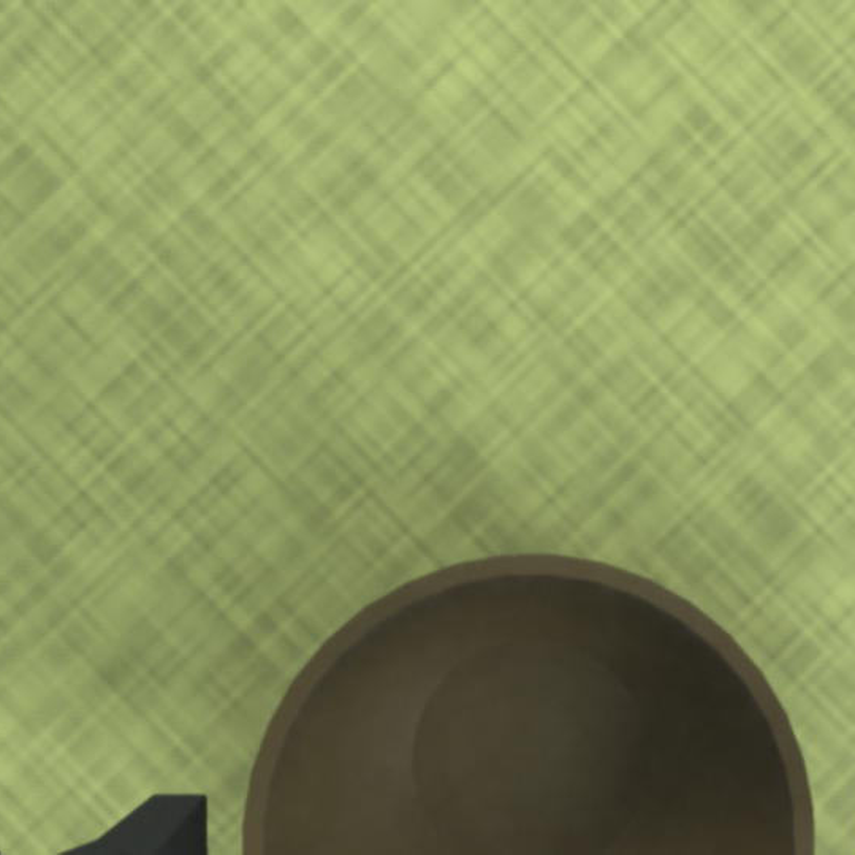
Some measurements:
the bowl at pixel (529, 725) camera distance (inches): 6.0
pixel (241, 235) camera distance (inches): 6.1
pixel (524, 235) camera distance (inches): 6.2
lateral correction for pixel (241, 235) (inches): left 2.2
